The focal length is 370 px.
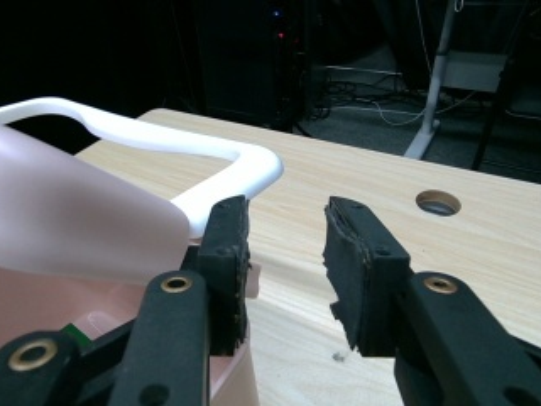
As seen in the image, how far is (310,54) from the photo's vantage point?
5.482 feet

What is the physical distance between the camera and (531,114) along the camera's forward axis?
1048mm

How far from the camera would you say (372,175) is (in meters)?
0.498

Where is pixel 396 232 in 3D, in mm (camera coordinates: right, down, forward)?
(138, 33, 411)

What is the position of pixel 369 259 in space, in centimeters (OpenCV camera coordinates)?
(2.0, 1.1, 7.6)

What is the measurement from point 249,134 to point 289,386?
41.5 centimetres

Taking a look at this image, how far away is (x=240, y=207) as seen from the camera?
93 mm

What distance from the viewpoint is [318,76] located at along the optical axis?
74.32 inches

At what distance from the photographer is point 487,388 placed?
0.048 meters

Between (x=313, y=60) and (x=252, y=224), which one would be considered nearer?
(x=252, y=224)

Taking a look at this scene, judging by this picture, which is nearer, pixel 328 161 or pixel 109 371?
pixel 109 371

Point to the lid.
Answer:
(24,220)

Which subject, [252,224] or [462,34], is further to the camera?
[462,34]

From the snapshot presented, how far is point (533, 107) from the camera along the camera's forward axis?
1055 millimetres

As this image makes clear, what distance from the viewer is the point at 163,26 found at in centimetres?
145.3

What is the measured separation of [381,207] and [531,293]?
6.57 inches

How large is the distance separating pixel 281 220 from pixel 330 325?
147mm

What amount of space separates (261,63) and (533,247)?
136.2cm
